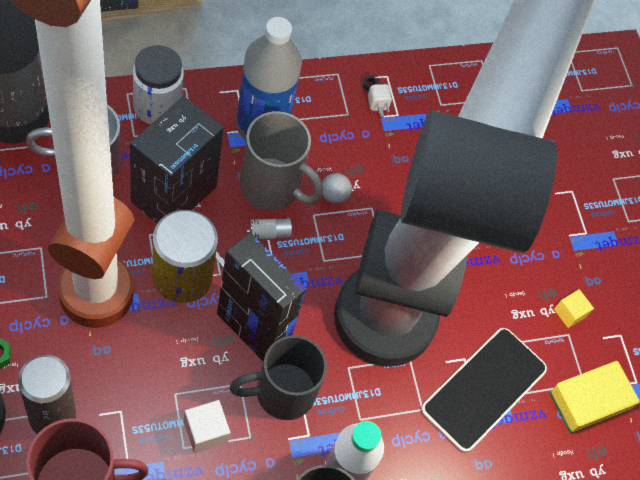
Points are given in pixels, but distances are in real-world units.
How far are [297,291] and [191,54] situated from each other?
4.528ft

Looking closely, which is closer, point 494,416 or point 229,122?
point 494,416

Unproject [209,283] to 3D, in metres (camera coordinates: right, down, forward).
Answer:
(-0.134, 0.053, 1.390)

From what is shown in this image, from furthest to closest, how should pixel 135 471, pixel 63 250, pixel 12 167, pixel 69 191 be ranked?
pixel 12 167, pixel 135 471, pixel 63 250, pixel 69 191

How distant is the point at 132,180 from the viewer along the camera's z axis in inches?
54.93

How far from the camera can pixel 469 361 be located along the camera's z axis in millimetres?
1407

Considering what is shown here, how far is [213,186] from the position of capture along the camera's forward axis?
1464 mm

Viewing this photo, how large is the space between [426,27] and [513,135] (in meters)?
1.748

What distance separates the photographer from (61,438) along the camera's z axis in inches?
49.26

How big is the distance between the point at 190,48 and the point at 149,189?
119.3 cm

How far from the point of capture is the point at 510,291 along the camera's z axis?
146.8 cm

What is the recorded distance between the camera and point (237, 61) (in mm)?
2517

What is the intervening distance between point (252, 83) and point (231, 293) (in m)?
0.267

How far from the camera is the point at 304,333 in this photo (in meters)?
1.403

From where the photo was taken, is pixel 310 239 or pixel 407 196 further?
pixel 310 239

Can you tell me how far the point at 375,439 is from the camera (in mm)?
1207

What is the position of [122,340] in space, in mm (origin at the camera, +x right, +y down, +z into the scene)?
(-235, 119, 1366)
